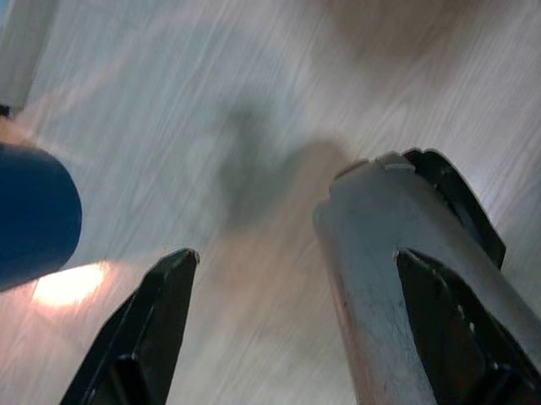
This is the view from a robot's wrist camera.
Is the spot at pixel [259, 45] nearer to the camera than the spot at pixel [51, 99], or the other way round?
the spot at pixel [259, 45]

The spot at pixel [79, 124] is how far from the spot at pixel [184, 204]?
21.4 centimeters

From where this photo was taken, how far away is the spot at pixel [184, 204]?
50.4 centimeters

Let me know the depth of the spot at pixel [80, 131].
53.5 centimeters

